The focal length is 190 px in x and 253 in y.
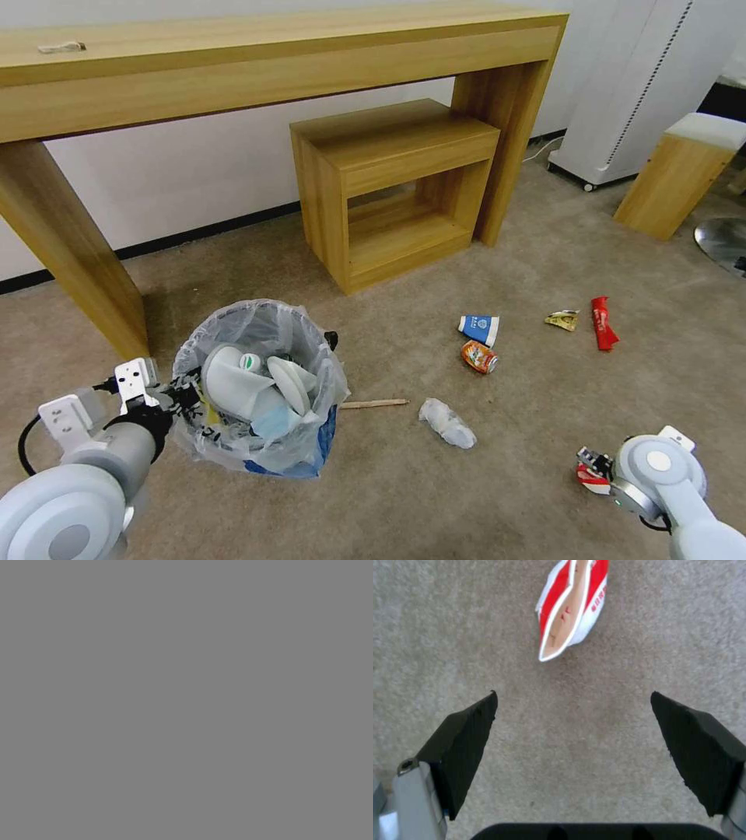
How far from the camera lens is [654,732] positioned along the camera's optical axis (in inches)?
10.90

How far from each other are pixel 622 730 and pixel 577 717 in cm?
6.8

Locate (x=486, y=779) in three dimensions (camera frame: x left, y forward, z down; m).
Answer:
(0.109, 0.282, 0.089)

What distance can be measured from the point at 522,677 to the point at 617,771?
0.582ft

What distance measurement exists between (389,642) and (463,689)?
12.0 centimetres

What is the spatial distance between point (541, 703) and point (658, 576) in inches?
8.58

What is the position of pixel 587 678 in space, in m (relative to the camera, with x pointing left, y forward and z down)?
(-0.042, 0.276, -0.024)

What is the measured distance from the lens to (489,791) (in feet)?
0.925

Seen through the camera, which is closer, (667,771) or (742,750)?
(742,750)

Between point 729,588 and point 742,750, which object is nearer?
point 742,750

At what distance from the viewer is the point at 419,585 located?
0.274 meters

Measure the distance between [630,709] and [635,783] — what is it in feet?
0.277

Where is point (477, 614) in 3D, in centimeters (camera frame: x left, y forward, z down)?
(12.0, 27.6, -9.5)

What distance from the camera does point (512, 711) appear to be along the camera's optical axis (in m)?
0.280

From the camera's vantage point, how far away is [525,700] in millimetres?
279

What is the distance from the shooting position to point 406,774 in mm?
64

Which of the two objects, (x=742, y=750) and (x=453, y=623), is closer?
(x=742, y=750)

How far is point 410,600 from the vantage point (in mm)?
275

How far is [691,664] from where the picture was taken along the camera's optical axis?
27.1 cm

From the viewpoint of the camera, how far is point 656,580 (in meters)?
0.267

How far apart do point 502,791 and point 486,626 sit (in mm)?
187
